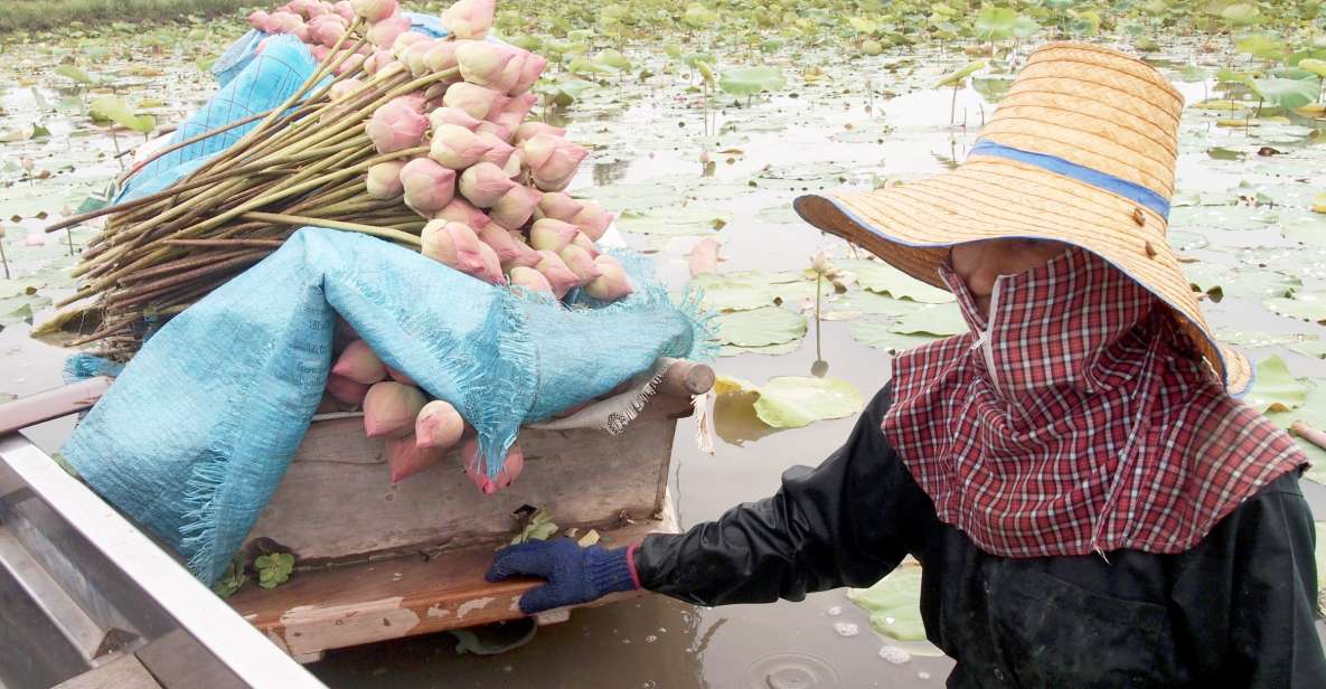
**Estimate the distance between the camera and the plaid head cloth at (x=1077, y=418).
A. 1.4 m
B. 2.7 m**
A. 1.4 m

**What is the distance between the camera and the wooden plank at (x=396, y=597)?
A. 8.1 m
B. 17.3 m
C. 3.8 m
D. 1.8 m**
D. 1.8 m

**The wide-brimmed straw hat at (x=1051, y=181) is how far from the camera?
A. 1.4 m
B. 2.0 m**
A. 1.4 m

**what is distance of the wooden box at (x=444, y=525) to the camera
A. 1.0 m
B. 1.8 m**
B. 1.8 m

